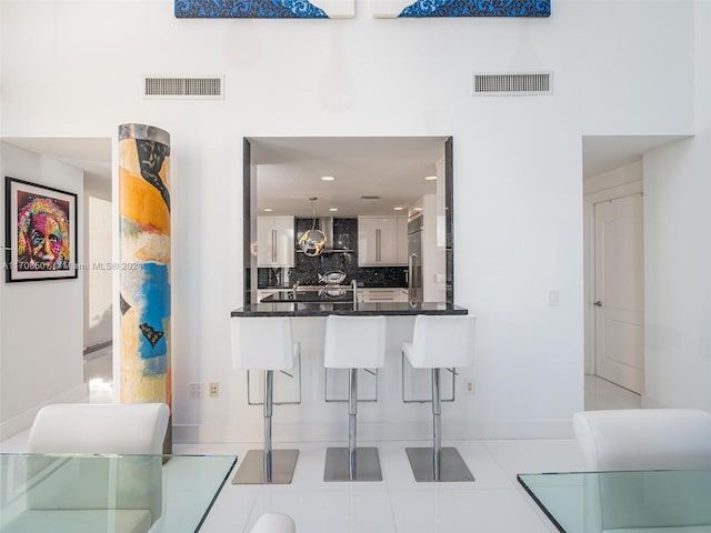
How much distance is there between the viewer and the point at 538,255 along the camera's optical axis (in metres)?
3.35

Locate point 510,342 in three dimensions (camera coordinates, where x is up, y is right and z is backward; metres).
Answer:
(-0.58, 1.18, -3.36)

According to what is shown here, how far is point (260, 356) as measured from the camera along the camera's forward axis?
279 centimetres

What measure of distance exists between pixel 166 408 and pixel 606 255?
470 cm

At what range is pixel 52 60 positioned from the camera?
3.25 metres

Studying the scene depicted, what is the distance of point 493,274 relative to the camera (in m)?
3.35

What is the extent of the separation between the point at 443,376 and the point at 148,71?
3.20 m

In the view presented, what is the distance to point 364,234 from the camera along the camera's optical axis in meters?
8.75

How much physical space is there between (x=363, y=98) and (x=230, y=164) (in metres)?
1.12

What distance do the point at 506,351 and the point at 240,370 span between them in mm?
1969

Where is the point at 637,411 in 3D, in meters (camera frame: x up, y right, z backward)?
(-0.52, 1.02, -1.60)

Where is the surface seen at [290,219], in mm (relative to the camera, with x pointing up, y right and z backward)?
(915, -1259, -8570)

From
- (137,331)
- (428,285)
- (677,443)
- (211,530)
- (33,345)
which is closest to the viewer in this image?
(677,443)

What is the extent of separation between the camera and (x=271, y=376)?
9.47ft

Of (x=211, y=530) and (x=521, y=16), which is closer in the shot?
(x=211, y=530)

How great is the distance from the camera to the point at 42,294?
12.5 feet

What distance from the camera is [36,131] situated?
324cm

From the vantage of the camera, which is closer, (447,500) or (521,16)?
(447,500)

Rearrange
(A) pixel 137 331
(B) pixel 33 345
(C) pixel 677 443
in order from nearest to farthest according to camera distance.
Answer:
(C) pixel 677 443, (A) pixel 137 331, (B) pixel 33 345

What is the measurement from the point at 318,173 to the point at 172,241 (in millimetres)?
1912

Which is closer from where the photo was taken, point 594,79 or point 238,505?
point 238,505

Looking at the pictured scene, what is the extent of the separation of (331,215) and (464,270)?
556 centimetres

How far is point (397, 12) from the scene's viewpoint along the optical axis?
327cm
